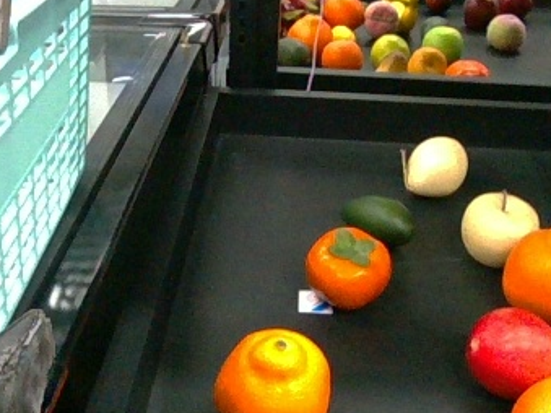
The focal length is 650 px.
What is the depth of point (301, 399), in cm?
48.2
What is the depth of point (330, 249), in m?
0.65
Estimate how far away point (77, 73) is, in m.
0.47
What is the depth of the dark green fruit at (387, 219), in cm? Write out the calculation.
Actual span ≈ 8.1 cm
Edge pixels: (350, 200), (412, 233)
Apparent span = √((412 − 350)² + (233 − 200)²) = 70 px
Depth = focal length × actual span / apparent span = 650 × 8.1 / 70 = 75.2 cm
